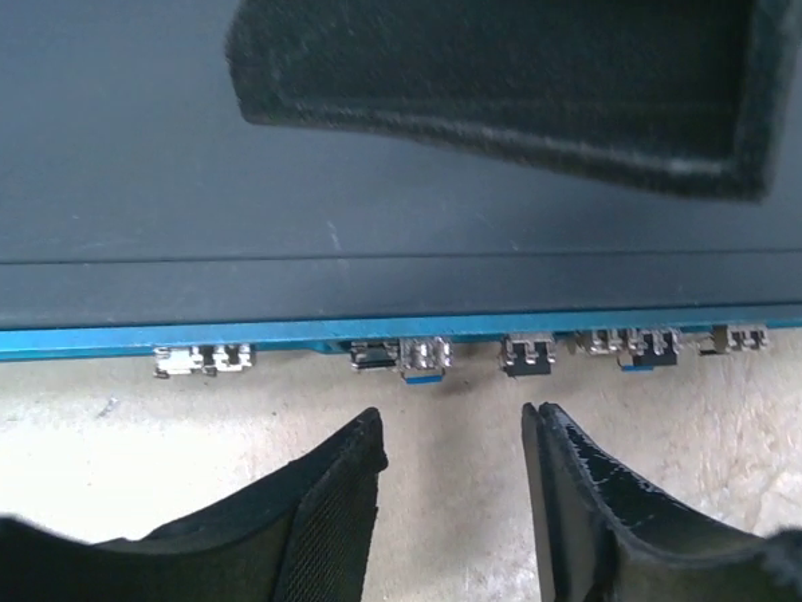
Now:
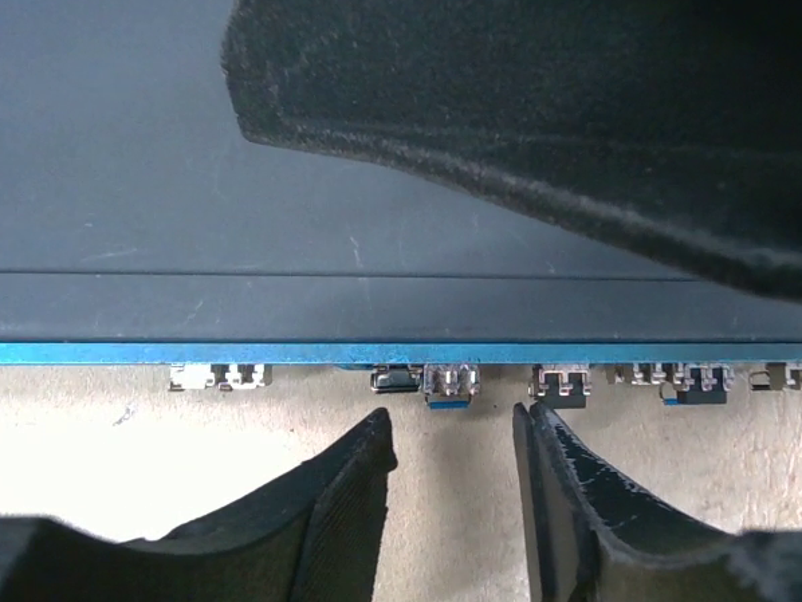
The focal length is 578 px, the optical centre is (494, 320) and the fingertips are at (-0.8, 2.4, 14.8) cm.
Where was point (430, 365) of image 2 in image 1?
[406, 339]
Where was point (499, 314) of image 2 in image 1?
[469, 288]
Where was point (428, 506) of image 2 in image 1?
[408, 479]
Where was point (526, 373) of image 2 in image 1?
[496, 348]
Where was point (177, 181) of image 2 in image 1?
[163, 174]
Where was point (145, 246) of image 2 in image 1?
[134, 235]
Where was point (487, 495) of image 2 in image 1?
[462, 465]
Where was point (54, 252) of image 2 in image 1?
[42, 243]
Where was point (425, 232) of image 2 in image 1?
[399, 217]
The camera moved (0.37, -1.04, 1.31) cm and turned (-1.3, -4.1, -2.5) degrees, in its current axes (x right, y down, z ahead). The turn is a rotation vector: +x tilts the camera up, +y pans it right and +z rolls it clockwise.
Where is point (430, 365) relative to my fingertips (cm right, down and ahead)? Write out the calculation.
Match in image 1: (406, 339)
Lens distortion: small
Corrected for the turn = (406, 339) rotated by (1.3, 4.1, 2.5) degrees = (447, 323)
Disparity in y = 323 − 365 = -42 px
Pixels from centre = 323 − 320 = 3 px
Depth = (focal length × move down − pixels from centre × move ahead) ÷ disparity = (578 × (-1.04) − 3 × 1.31) ÷ (-42) = (-601.12 − 3.93) ÷ (-42) = -605.05 ÷ (-42) = 14.4 cm
Right of the camera = (x − centre x) × depth ÷ focal length = (430 − 494) × 14.4 ÷ 578 = -1.6 cm
Down from the camera = (y − centre y) × depth ÷ focal length = (365 − 320) × 14.4 ÷ 578 = 1.1 cm
Offset = (right, down, depth) − fingertips = (-1.6, 1.1, 14.4) − (-0.8, 2.4, 14.8) = (-0.8, -1.3, -0.4) cm
If I closed now, would that point be between the fingertips? maybe
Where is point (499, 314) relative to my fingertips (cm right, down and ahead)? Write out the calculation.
Match in image 1: (469, 288)
Lens distortion: small
Corrected for the turn = (469, 288) rotated by (1.3, 4.1, 2.5) degrees = (512, 275)
Disparity in y = 275 − 314 = -39 px
Pixels from centre = 275 − 320 = -45 px
Depth = (focal length × move down − pixels from centre × move ahead) ÷ disparity = (578 × (-1.04) − (-45) × 1.31) ÷ (-39) = (-601.12 − (-58.95)) ÷ (-39) = -542.17 ÷ (-39) = 13.9 cm
Right of the camera = (x − centre x) × depth ÷ focal length = (499 − 494) × 13.9 ÷ 578 = 0.1 cm
Down from the camera = (y − centre y) × depth ÷ focal length = (314 − 320) × 13.9 ÷ 578 = -0.1 cm
Offset = (right, down, depth) − fingertips = (0.1, -0.1, 13.9) − (-0.8, 2.4, 14.8) = (0.9, -2.5, -0.9) cm
If I closed now, would that point be between the fingertips? no
